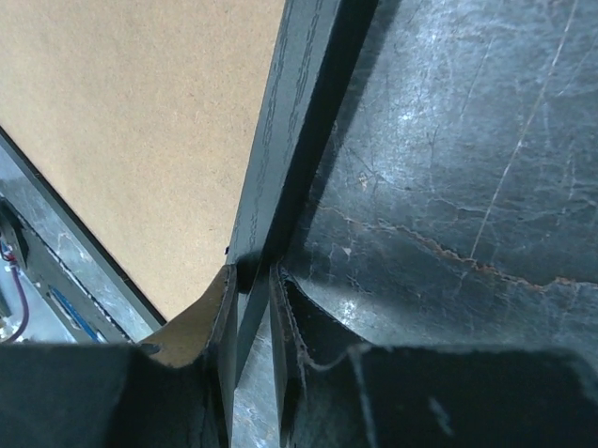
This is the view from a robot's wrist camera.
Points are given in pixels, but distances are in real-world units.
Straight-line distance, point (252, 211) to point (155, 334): 6.6 centimetres.
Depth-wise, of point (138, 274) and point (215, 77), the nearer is point (215, 77).
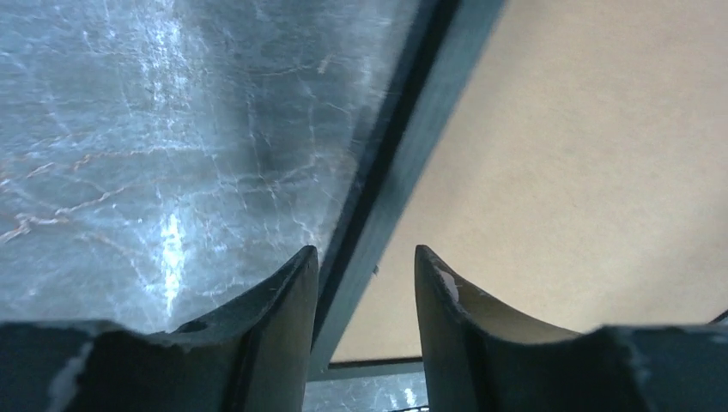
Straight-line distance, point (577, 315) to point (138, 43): 32.0 centimetres.
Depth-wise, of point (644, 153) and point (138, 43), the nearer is point (138, 43).
